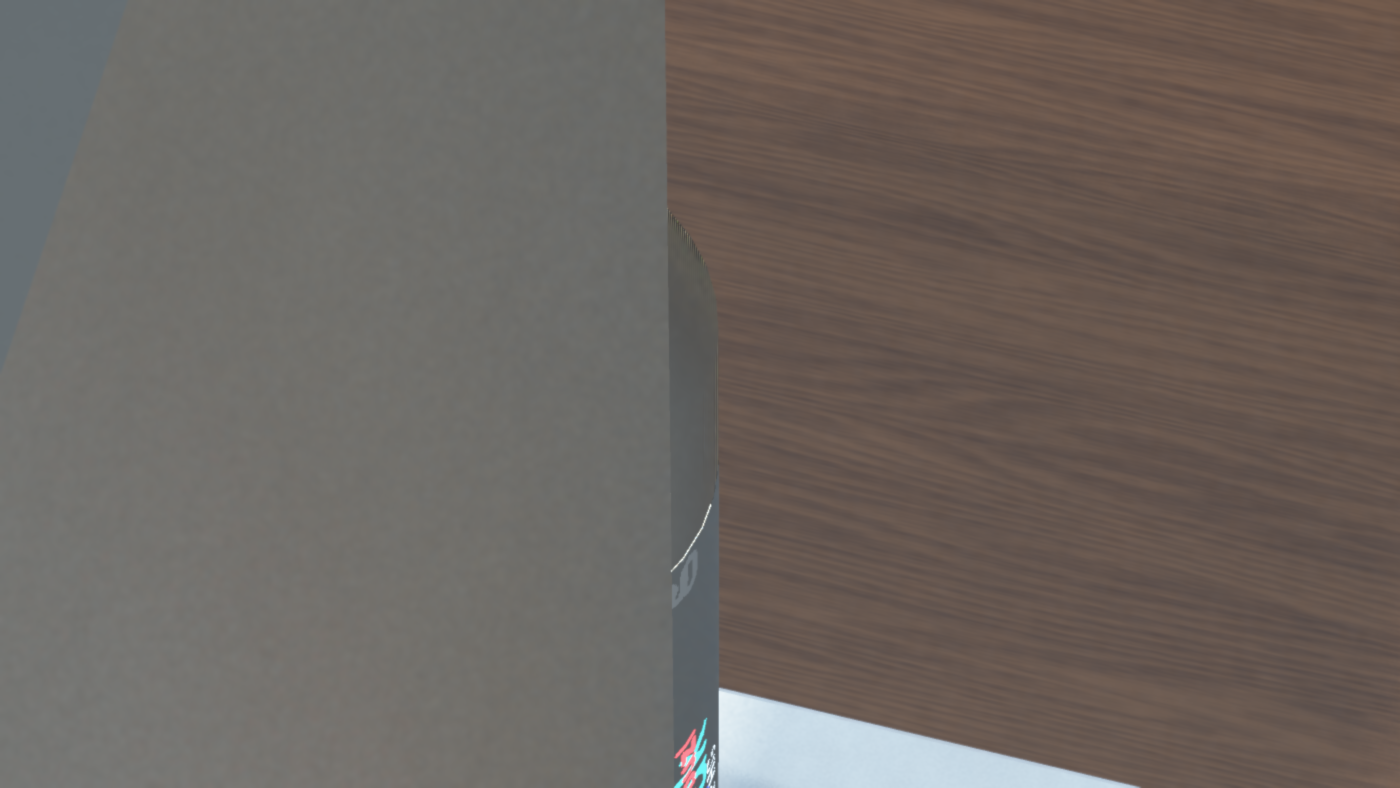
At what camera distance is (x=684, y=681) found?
86.2 cm

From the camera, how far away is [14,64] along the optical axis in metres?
0.367

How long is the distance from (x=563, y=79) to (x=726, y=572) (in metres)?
1.219

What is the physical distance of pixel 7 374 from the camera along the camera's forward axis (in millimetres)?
352

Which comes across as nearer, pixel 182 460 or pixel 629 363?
pixel 182 460

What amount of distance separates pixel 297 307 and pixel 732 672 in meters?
1.328

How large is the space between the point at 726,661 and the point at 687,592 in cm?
93.4

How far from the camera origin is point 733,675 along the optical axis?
177.1 cm

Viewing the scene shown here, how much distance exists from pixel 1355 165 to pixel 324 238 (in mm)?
1477

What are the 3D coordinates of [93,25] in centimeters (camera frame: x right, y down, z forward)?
(-4.3, -2.6, 36.9)

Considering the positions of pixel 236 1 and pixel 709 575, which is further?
pixel 709 575

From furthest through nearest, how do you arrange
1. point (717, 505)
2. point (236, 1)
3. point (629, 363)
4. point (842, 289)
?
point (842, 289), point (717, 505), point (629, 363), point (236, 1)

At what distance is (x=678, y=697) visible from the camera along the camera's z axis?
0.863 metres

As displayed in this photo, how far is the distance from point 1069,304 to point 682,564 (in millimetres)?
1044

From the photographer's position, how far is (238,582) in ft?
1.450

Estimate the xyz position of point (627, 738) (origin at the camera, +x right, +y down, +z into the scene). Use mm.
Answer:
(-10, 49, 737)

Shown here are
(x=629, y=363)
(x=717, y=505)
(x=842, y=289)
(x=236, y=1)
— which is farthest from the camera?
(x=842, y=289)

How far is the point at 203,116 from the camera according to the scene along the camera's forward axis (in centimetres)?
40.1

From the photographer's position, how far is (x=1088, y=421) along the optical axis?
1.836 m

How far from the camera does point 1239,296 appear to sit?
1.869 metres

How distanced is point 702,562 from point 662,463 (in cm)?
11.7

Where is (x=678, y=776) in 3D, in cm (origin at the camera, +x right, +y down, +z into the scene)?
(-0.4, 6.6, 88.3)
